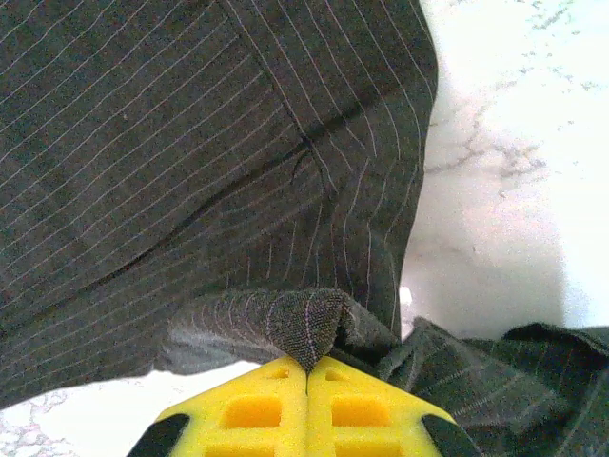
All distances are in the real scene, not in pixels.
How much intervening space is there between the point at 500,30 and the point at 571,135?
6.8 cm

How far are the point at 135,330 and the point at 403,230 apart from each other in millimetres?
214

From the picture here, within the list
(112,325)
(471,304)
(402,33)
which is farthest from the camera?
(112,325)

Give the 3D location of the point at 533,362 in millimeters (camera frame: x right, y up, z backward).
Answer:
(129, -73, -209)

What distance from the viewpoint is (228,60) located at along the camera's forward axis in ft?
0.70

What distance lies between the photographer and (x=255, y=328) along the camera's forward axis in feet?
0.35

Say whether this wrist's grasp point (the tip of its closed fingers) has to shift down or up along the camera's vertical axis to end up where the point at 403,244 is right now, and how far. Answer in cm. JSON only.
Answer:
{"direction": "up", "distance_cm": 2.9}

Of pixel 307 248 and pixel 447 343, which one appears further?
pixel 307 248

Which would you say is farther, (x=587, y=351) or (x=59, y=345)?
(x=59, y=345)

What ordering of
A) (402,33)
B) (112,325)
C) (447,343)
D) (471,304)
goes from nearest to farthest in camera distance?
(447,343), (402,33), (471,304), (112,325)

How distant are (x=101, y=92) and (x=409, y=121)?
0.19 metres

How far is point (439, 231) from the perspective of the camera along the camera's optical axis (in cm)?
22.7

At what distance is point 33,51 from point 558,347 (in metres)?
0.36

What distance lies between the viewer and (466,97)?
0.663ft

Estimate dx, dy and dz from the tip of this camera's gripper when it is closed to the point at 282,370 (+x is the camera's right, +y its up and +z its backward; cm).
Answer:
(-0.5, 0.6, 1.2)

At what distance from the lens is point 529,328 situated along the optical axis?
0.23m

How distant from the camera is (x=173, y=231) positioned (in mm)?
257

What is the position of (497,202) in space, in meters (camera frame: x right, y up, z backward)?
(0.112, 0.017, -0.216)

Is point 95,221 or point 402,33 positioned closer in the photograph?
point 402,33

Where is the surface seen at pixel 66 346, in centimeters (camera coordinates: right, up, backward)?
(-19.2, -9.2, -29.8)

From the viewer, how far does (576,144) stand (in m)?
0.20

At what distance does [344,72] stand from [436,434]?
0.620ft

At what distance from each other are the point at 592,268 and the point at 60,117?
0.34m

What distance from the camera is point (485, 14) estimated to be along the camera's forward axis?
0.19 meters

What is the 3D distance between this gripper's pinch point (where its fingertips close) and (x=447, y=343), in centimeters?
8.5

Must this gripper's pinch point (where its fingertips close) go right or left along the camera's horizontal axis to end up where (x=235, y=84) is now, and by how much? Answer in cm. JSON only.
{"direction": "left", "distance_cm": 4.1}

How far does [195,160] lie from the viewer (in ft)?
0.78
